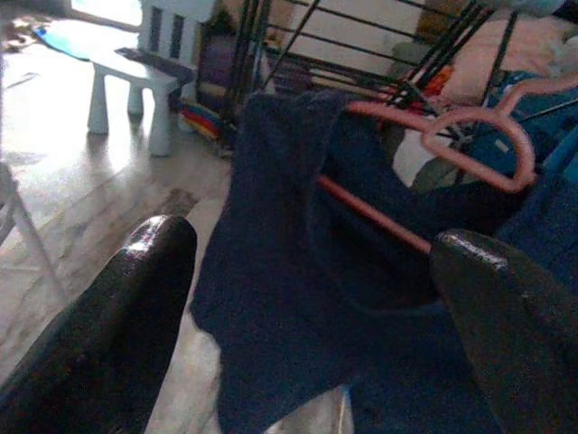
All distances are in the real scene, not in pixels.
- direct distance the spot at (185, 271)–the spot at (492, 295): 70 mm
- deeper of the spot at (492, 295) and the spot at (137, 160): The spot at (137, 160)
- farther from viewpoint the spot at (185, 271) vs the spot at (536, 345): The spot at (185, 271)
